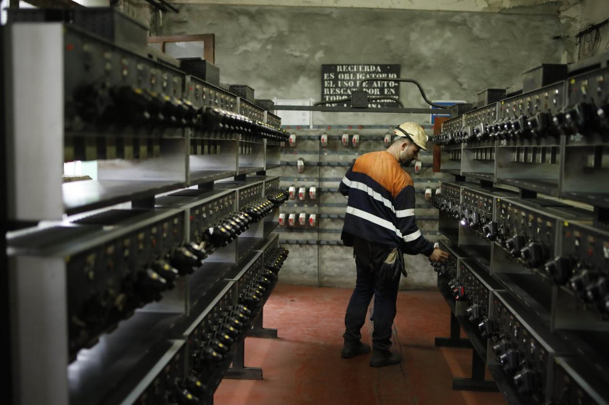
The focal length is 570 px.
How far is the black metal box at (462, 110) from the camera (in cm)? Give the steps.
Edge pixels: (450, 112), (472, 103)
Physical size ~ 24.9 cm
Size in the image = sqrt((472 - 450)**2 + (112 - 103)**2) = 24 px
Depth = focal length * physical size / size in the image = 570 * 24.9 / 24 = 591.4 cm
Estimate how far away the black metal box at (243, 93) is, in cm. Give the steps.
Edge pixels: (228, 86), (255, 99)
Physical size ~ 25.8 cm
Size in the image = sqrt((255 - 228)**2 + (99 - 86)**2) = 30 px
Depth = focal length * physical size / size in the image = 570 * 25.8 / 30 = 490.2 cm
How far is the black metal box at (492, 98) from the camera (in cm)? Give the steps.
Edge pixels: (476, 100), (506, 90)
Physical size ~ 27.3 cm
Size in the image = sqrt((506 - 476)**2 + (100 - 90)**2) = 32 px
Depth = focal length * physical size / size in the image = 570 * 27.3 / 32 = 486.3 cm
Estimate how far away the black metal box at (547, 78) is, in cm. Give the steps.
Edge pixels: (522, 82), (567, 66)
Physical size ~ 28.8 cm
Size in the image = sqrt((567 - 522)**2 + (82 - 66)**2) = 48 px
Depth = focal length * physical size / size in the image = 570 * 28.8 / 48 = 342.0 cm
